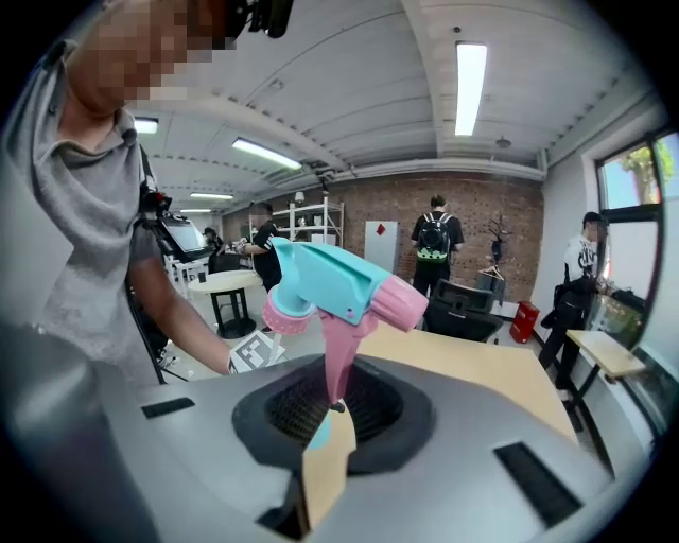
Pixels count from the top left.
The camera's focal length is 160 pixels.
Let me know the depth of pixel 432,182. (Unit: meters)
2.38 metres from the camera.
From where this photo was taken, how far away is pixel 451,305? (Unit: meters)
About 0.77 metres from the camera.
Is pixel 433,168 nearer the camera than pixel 318,173, or is it the reverse?
Looks like pixel 433,168.
what's the real distance pixel 433,168 to pixel 473,315
(Unit: meters)
About 2.56 metres, straight-line.
What's the straight distance from pixel 249,310 over to pixel 343,173? (Unit: meters)
I'd say 3.11 metres.
I'd like the distance from the camera to pixel 249,310. (Unit: meters)
The camera is 2.62 metres from pixel 249,310.
